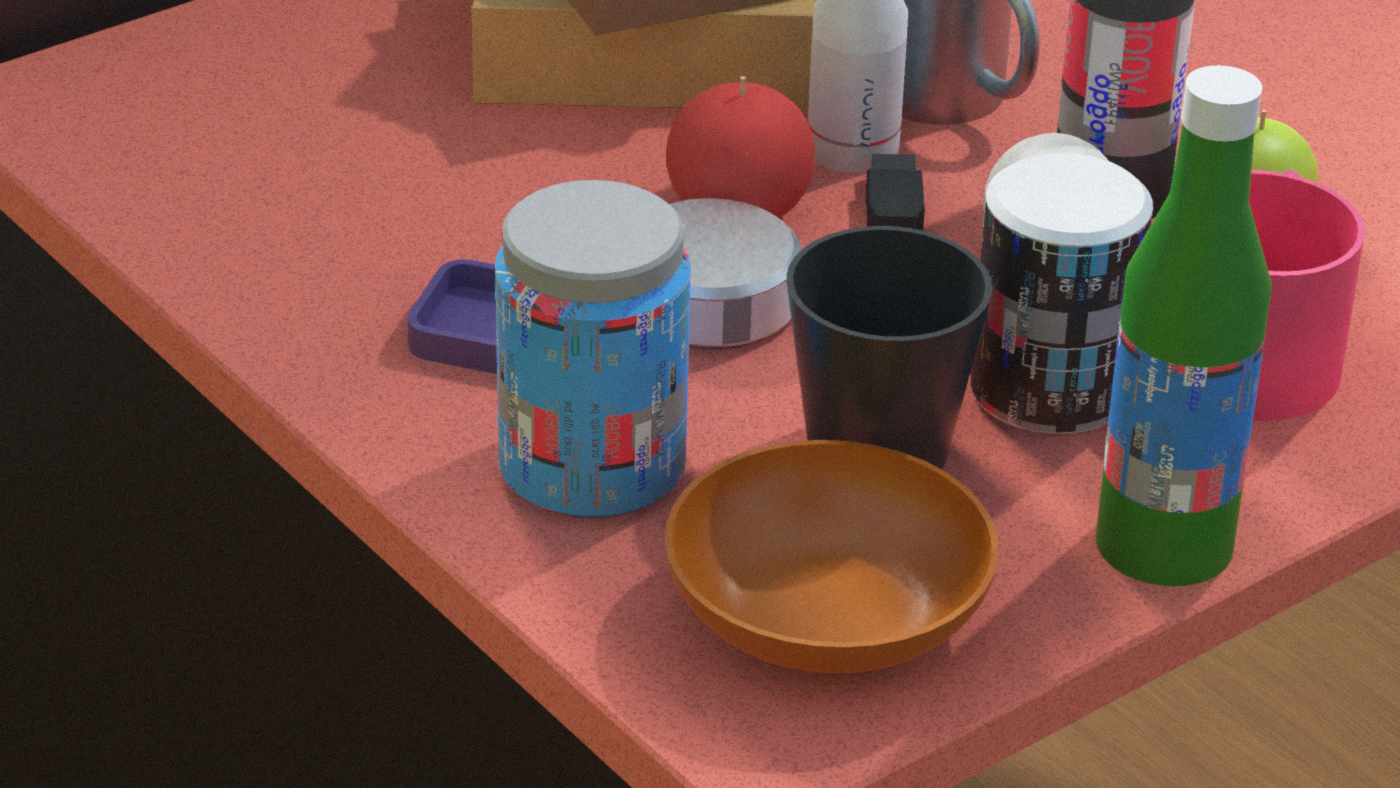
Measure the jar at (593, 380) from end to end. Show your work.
Real span ≈ 14.6 cm
Opposite edges: (593, 180), (593, 517)
Apparent span = 517 - 180 = 337 px
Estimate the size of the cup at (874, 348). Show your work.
Real span ≈ 10.2 cm
Opposite edges: (854, 441), (901, 227)
Apparent span = √((901 - 854)² + (441 - 227)²) = 219 px
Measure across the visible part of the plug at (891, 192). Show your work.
Real span ≈ 2.8 cm
Opposite edges: (866, 192), (923, 192)
Apparent span = 923 - 866 = 57 px
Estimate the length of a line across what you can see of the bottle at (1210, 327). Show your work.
Real span ≈ 5.9 cm
Opposite edges: (1121, 315), (1264, 335)
Apparent span = √((1264 - 1121)² + (335 - 315)²) = 144 px
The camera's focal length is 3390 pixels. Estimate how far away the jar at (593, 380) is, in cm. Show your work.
Depth = focal length · real span / apparent span = 3390 · 14.6 / 337 = 146.9 cm
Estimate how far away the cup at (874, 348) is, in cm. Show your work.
Depth = focal length · real span / apparent span = 3390 · 10.2 / 219 = 157.9 cm
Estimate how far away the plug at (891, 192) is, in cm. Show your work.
Depth = focal length · real span / apparent span = 3390 · 2.8 / 57 = 166.5 cm
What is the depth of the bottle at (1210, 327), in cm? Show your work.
Depth = focal length · real span / apparent span = 3390 · 5.9 / 144 = 138.9 cm
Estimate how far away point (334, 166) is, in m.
1.712
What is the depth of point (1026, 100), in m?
1.780
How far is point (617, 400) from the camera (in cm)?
143.9
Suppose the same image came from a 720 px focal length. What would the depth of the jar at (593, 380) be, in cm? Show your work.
Depth = focal length · real span / apparent span = 720 · 14.6 / 337 = 31.2 cm
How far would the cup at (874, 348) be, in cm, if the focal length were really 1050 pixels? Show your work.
Depth = focal length · real span / apparent span = 1050 · 10.2 / 219 = 48.9 cm
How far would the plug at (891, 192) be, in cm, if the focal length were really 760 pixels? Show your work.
Depth = focal length · real span / apparent span = 760 · 2.8 / 57 = 37.3 cm
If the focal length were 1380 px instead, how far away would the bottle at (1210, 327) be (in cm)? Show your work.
Depth = focal length · real span / apparent span = 1380 · 5.9 / 144 = 56.5 cm
